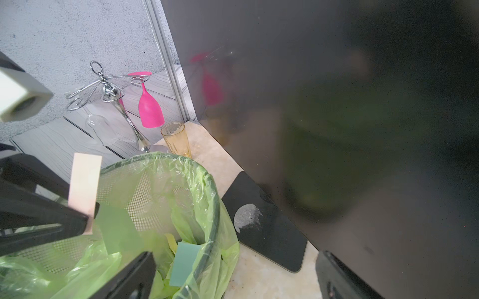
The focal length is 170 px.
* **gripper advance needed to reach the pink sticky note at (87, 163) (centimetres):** 8.4
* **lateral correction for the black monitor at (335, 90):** right
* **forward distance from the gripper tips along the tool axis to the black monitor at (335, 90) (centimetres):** 6.4
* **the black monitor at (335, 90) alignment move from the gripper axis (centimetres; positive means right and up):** 6.9, 7.3
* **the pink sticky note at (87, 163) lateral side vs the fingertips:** left
